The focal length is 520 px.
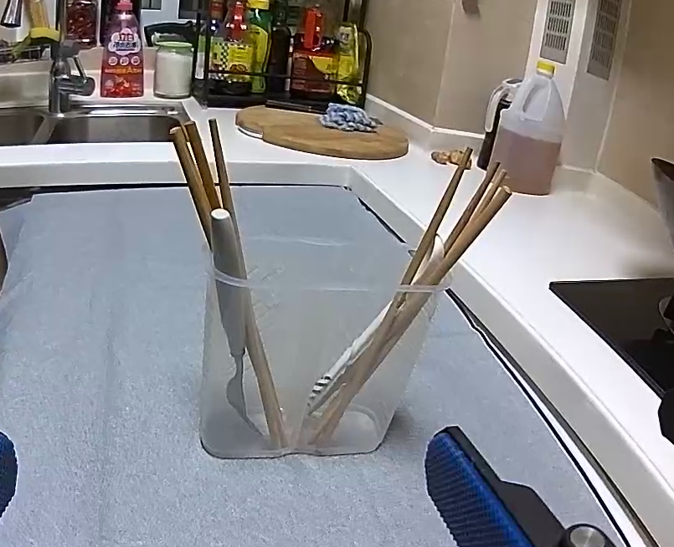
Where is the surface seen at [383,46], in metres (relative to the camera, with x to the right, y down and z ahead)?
(0.128, -0.530, 1.131)

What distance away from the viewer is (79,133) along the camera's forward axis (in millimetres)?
961

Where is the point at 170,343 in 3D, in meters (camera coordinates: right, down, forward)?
(-0.149, 0.063, 0.442)

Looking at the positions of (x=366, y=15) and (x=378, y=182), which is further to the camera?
(x=366, y=15)

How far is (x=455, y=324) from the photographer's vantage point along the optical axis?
558 mm

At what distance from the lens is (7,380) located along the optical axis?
0.351 m

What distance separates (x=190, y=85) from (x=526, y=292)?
943 mm

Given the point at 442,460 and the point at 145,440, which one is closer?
the point at 442,460

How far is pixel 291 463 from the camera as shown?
357 mm

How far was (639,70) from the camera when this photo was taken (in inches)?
34.33

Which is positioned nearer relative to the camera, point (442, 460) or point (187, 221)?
point (442, 460)

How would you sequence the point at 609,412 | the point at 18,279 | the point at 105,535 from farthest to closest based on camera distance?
the point at 18,279, the point at 609,412, the point at 105,535

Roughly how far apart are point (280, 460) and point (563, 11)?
99.0 centimetres

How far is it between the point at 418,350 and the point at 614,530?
236 mm

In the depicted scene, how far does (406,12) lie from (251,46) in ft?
1.185

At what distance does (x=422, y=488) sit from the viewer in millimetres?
359

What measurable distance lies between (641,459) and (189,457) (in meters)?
0.357

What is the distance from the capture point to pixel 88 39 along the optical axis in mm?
1053

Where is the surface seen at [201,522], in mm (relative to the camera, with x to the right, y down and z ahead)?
(-81, 160, 293)

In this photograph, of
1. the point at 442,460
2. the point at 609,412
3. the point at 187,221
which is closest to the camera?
the point at 442,460

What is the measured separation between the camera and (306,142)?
87.6 cm

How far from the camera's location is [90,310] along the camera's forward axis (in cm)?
45.8

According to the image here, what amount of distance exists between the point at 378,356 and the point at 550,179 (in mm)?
761
